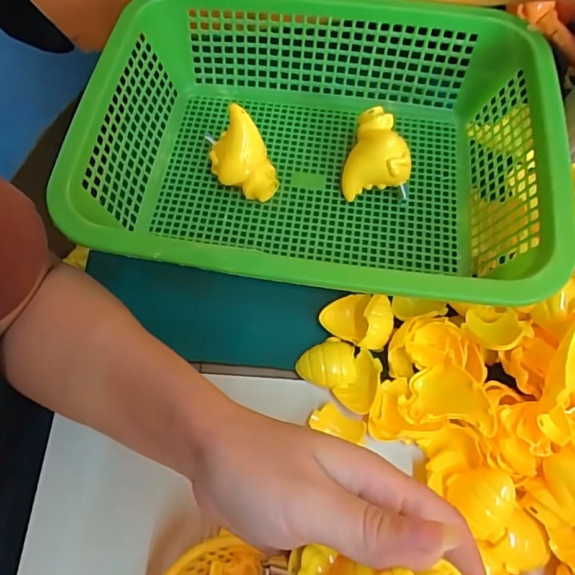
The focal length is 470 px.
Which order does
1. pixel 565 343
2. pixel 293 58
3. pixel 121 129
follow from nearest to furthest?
pixel 565 343
pixel 121 129
pixel 293 58

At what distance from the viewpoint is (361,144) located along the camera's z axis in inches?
15.64

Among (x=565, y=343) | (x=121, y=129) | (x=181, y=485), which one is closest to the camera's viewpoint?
(x=565, y=343)

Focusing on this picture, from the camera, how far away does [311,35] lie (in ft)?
1.348

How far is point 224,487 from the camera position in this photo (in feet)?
0.651

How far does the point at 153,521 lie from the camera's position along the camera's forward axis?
0.337m

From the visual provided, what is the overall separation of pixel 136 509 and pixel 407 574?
230mm

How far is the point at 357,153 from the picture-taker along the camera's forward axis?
39.6 cm

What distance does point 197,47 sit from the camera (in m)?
0.428

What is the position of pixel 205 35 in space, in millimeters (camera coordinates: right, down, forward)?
(-75, -232, 419)

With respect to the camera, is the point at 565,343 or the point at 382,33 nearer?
the point at 565,343

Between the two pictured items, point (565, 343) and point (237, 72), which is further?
point (237, 72)

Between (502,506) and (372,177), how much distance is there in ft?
0.826

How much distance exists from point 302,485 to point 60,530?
0.810 feet

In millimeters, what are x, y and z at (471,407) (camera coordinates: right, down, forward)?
(119, 78, 322)

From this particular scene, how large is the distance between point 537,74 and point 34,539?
0.500 metres

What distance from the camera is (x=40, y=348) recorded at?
285mm

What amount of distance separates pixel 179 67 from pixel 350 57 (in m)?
0.163

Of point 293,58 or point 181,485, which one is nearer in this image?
point 181,485

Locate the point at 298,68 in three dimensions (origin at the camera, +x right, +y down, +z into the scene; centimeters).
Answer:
(1.0, -20.8, 44.0)

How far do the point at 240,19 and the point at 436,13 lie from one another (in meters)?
0.166

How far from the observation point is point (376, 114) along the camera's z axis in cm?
39.4

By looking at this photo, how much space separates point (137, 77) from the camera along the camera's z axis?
38.9 cm
